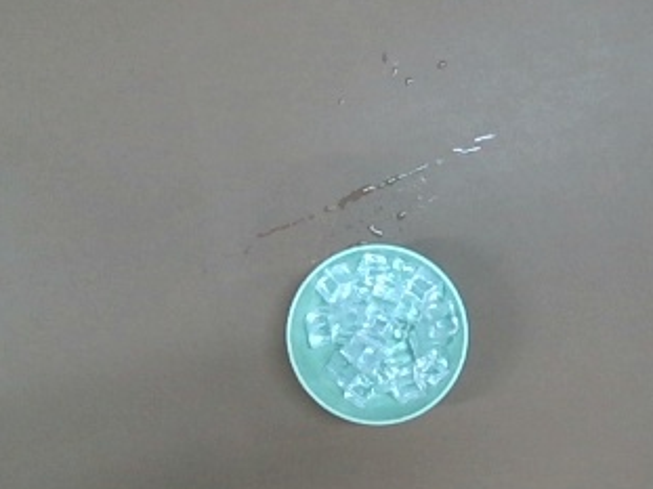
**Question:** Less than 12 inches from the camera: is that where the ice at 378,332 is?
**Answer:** no

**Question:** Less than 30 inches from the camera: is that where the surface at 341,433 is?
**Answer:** yes

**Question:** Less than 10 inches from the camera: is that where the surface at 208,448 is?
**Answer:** no

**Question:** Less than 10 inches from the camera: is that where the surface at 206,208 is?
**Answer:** no

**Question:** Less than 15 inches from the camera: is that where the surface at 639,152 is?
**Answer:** no

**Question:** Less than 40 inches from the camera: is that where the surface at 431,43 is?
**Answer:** yes

